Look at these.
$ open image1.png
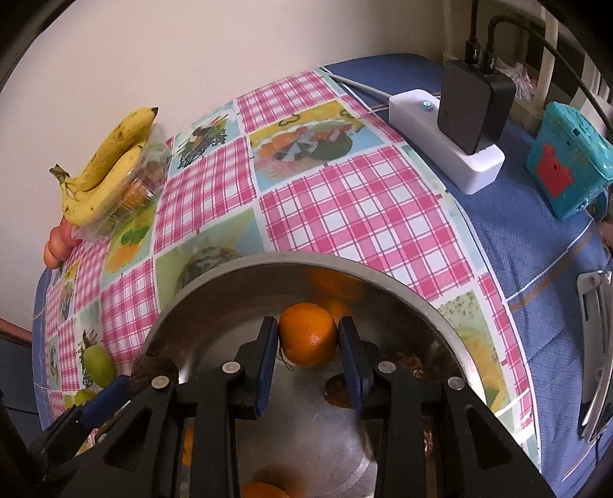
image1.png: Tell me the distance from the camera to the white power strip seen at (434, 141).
15.2 cm

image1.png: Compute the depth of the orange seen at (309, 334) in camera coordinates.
11.2 cm

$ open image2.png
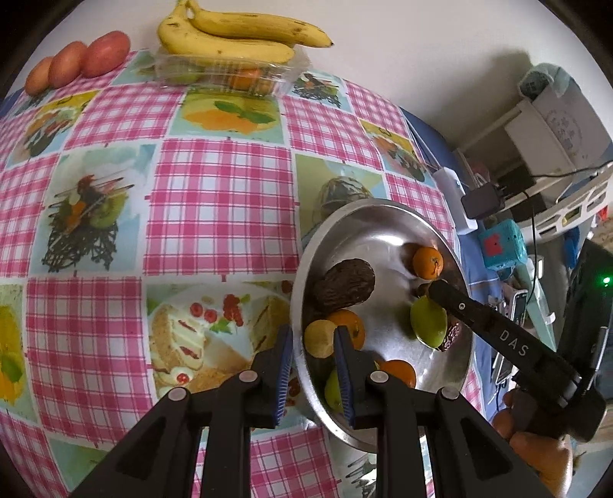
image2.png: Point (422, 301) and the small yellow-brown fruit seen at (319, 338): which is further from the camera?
point (422, 301)

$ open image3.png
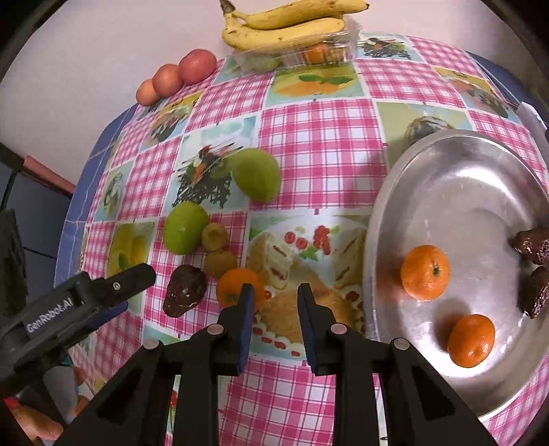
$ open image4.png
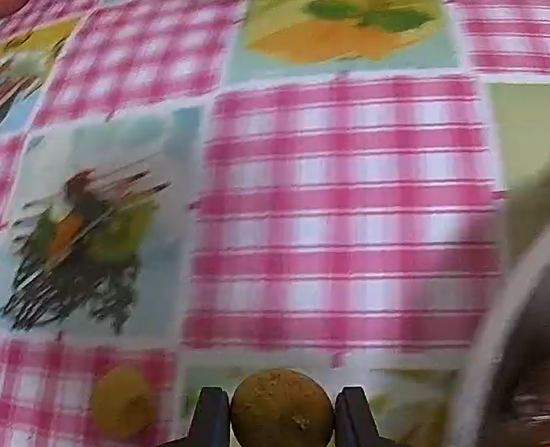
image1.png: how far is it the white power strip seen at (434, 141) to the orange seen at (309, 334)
17.4 cm

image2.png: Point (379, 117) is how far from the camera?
33.2 cm

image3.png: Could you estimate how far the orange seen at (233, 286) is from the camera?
14.6 cm

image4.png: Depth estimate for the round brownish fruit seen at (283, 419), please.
11.3 cm

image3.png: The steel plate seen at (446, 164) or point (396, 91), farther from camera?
point (396, 91)

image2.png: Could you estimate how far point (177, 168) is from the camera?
16.1 cm

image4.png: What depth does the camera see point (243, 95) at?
23.8 cm

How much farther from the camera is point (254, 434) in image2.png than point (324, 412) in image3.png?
2.1 cm

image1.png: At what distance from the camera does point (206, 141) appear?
27.0 cm

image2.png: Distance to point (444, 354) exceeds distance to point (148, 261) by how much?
9.6 cm

